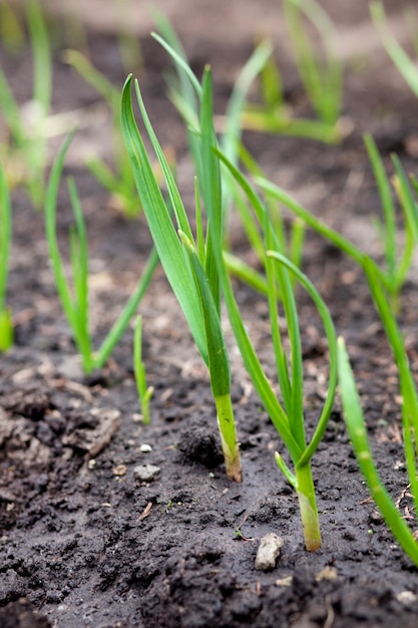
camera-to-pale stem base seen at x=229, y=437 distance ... 441 mm
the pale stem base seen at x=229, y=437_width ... 6 mm
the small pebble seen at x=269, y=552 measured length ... 15 mm
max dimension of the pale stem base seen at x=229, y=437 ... 36 mm
